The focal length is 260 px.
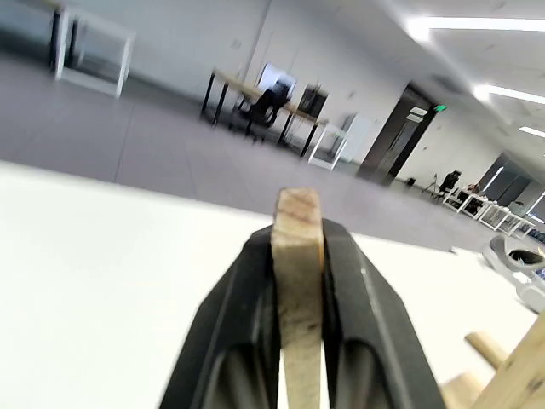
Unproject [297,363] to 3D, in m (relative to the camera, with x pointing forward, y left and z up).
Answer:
(0.082, -0.005, -0.047)

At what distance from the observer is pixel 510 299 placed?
72.4cm

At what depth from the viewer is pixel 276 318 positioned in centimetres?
6.9

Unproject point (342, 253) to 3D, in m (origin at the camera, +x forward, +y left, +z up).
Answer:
(0.066, -0.016, -0.009)

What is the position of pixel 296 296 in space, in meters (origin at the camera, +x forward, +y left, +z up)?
(0.070, -0.004, -0.021)

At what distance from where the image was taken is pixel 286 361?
0.08 m

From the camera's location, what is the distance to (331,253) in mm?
66

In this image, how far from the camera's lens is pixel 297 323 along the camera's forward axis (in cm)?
7.3

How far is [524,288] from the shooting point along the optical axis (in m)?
0.75

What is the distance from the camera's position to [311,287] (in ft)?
0.23

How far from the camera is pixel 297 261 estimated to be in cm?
6.6

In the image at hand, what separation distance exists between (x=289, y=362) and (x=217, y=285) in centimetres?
3.9

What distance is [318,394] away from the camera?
9.2cm
